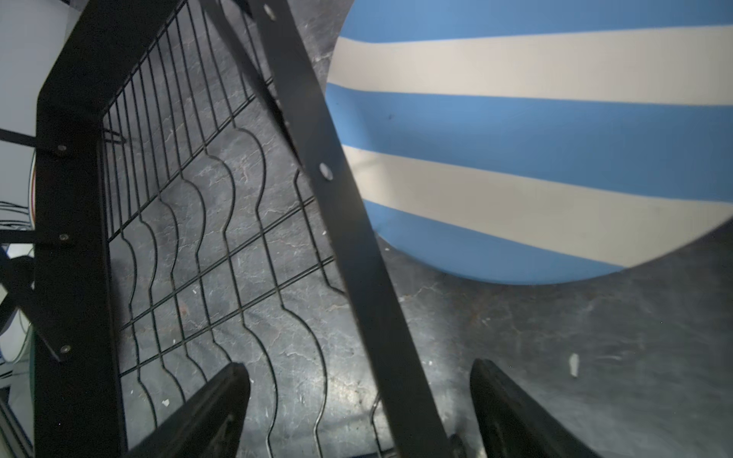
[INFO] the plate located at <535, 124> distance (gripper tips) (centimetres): 13.1
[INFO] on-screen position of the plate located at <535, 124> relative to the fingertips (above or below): above
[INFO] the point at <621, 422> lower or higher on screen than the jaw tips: lower
